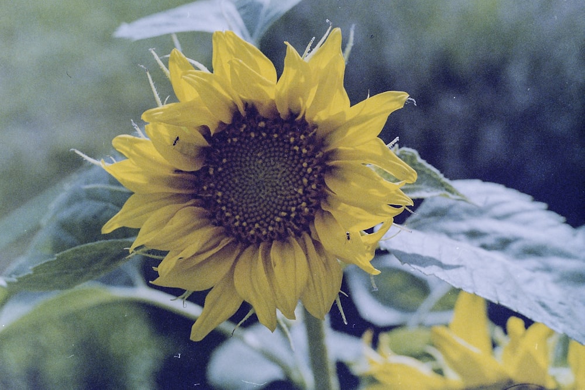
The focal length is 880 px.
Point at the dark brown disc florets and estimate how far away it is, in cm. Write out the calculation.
Location: (264, 177)
Edge pixels: (251, 242), (276, 117)
Size in pixels = √((276 - 251)² + (242 - 117)²) = 127 px
Real size ≈ 6.2 cm
Depth = focal length × real size / size in pixels = 880 × 6.2 / 127 = 43.0 cm
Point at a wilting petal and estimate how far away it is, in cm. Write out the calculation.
Location: (256, 283)
Edge pixels: (247, 247), (268, 328)
Size in pixels = √((268 - 247)² + (328 - 247)²) = 84 px
Real size ≈ 3.9 cm
Depth = focal length × real size / size in pixels = 880 × 3.9 / 84 = 40.9 cm
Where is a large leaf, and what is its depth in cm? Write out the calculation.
Location: (74, 266)
Edge pixels: (8, 289), (131, 244)
Size in pixels = √((131 - 8)² + (289 - 244)²) = 131 px
Real size ≈ 6.4 cm
Depth = focal length × real size / size in pixels = 880 × 6.4 / 131 = 43.0 cm
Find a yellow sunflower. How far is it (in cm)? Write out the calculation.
Location: (260, 180)
Edge pixels: (152, 281), (401, 92)
Size in pixels = √((401 - 152)² + (281 - 92)²) = 313 px
Real size ≈ 14.6 cm
Depth = focal length × real size / size in pixels = 880 × 14.6 / 313 = 41.0 cm
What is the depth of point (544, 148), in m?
0.592
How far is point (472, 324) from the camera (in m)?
0.490
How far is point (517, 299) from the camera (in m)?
0.414
